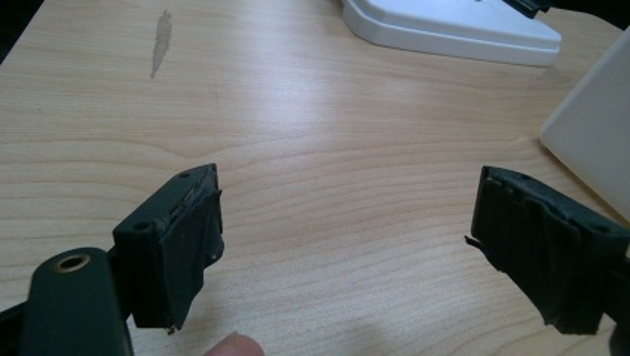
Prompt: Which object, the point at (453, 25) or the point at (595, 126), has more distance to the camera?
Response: The point at (453, 25)

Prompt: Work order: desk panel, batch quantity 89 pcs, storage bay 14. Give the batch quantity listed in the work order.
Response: The batch quantity listed is 89 pcs.

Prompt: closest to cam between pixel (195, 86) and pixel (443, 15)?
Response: Pixel (195, 86)

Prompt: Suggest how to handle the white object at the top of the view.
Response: Grip it gently by its sides and lift it slowly so it doesn't scrape the surface or bump anything nearby.

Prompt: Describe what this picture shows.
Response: Two dark gripper jaws are spread open above a light wood-grain surface, with white objects toward the top and right edges and a fingertip at the bottom.

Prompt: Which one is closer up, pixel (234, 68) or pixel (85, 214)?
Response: Pixel (85, 214)

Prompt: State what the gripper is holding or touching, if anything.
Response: The gripper isn't holding anything; its jaws are open with nothing between them.

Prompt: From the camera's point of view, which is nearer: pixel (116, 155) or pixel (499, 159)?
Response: Pixel (116, 155)

